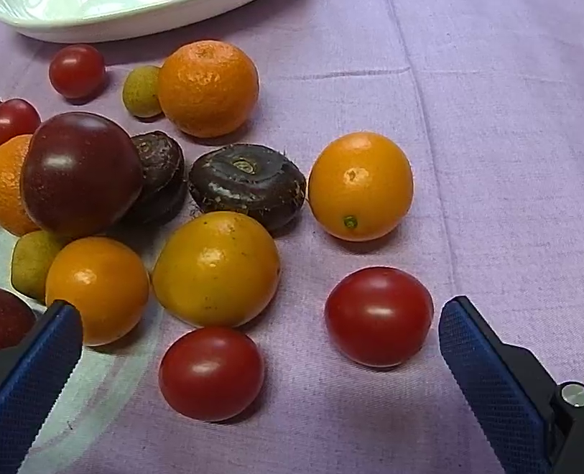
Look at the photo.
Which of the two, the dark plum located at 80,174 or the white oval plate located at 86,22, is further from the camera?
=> the white oval plate
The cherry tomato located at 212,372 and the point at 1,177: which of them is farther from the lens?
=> the point at 1,177
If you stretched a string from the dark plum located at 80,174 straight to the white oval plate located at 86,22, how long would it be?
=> roughly 13.4cm
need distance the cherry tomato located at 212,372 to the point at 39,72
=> roughly 22.6cm
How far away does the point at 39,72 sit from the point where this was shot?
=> roughly 23.1cm
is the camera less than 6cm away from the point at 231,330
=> no
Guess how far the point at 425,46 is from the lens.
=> roughly 23.0cm
